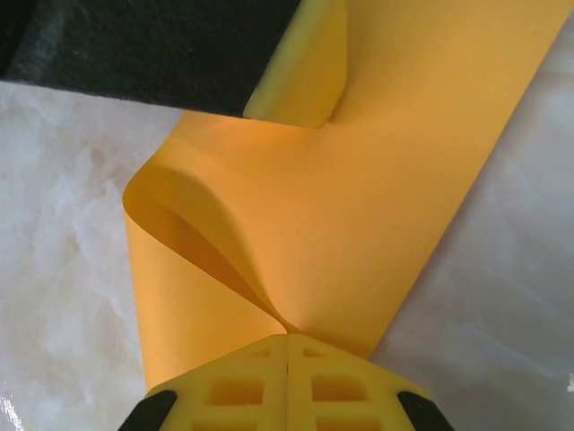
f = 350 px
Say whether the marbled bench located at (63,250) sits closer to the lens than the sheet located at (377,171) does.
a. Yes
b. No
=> b
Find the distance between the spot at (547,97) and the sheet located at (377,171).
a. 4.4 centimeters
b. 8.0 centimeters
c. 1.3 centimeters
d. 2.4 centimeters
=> a
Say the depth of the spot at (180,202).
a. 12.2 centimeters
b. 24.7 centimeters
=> a
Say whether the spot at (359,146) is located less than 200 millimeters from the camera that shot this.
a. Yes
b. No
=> a
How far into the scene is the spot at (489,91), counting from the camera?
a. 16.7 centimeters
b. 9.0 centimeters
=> b
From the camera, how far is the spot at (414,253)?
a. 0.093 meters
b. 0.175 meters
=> a
